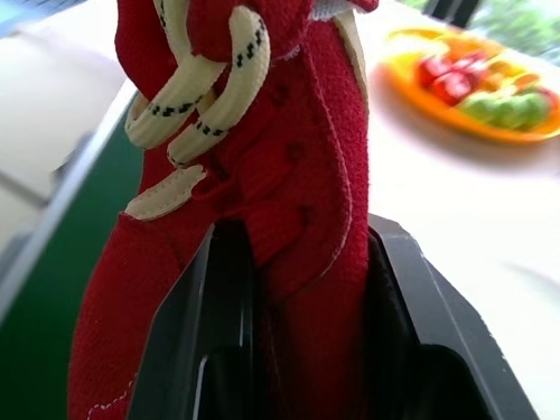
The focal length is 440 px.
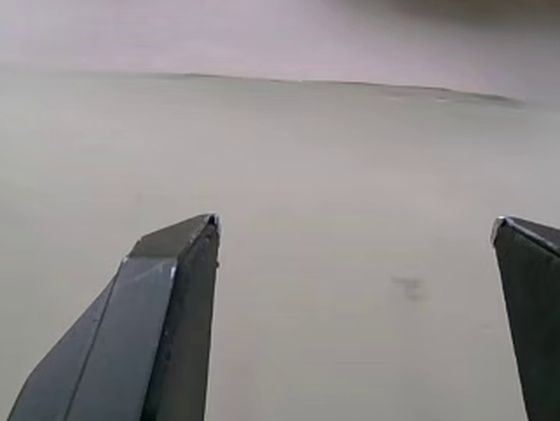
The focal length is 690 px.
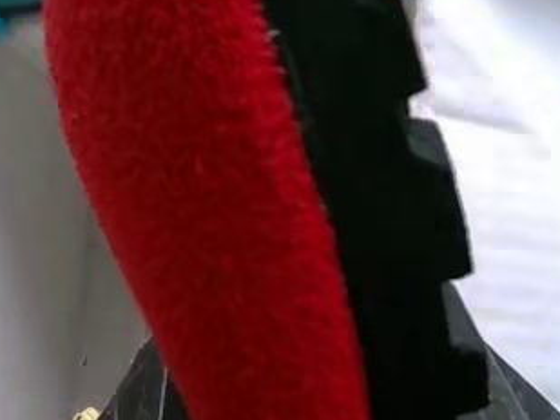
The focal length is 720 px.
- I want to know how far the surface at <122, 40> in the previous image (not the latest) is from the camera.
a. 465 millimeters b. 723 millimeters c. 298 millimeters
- c.
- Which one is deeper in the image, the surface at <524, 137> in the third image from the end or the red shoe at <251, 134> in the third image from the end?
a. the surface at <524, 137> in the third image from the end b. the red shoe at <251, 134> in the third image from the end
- a.
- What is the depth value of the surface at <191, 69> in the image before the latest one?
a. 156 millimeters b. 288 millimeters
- b.
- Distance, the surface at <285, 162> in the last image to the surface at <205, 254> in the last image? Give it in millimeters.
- 9 millimeters
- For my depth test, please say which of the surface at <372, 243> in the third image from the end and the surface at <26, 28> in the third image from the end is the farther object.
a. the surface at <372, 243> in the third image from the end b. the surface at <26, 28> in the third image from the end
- b.
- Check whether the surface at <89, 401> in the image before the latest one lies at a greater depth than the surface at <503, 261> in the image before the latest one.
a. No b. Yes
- a.
